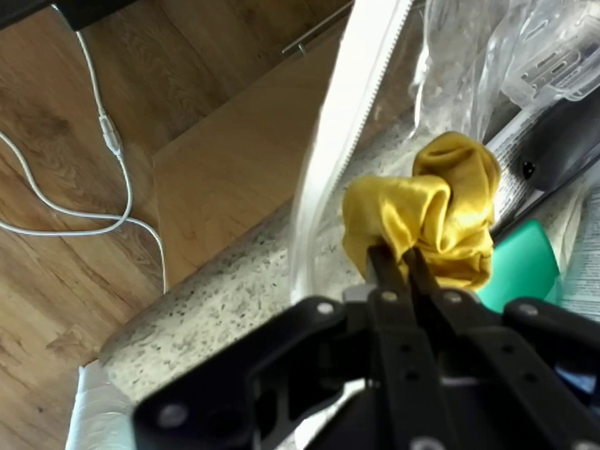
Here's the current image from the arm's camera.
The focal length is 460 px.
### closer to camera: the gold scrunchie at x=430, y=218 or the surface at x=39, y=197?
[a] the gold scrunchie at x=430, y=218 [b] the surface at x=39, y=197
[a] the gold scrunchie at x=430, y=218

### So how far away from us is the surface at x=377, y=25 in this picture?
[a] 0.08 metres [b] 0.16 metres
[b] 0.16 metres

### depth from camera for the surface at x=59, y=387
[a] 0.64 metres [b] 1.10 metres
[b] 1.10 metres

### What's the spatial distance between the surface at x=468, y=59 and the gold scrunchie at x=430, y=218?
[a] 0.09 metres [b] 0.13 metres [c] 0.04 metres [d] 0.06 metres
[a] 0.09 metres

